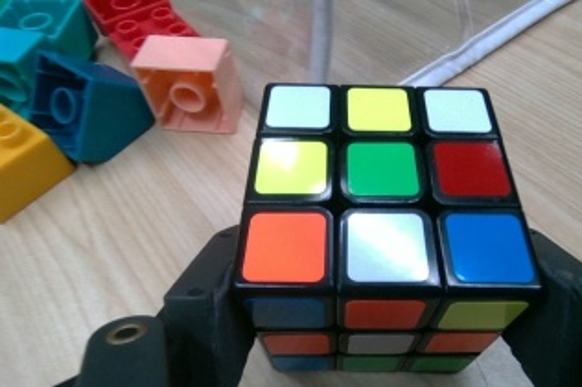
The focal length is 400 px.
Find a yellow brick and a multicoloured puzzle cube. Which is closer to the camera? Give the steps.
Yellow brick: pixel (8, 161), depth ≈ 13.5 cm
Multicoloured puzzle cube: pixel (387, 271), depth ≈ 6.6 cm
Comparison: 6.6 < 13.5
Answer: multicoloured puzzle cube
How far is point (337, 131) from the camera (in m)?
0.08
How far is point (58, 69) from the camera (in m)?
0.15
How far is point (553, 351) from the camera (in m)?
0.07
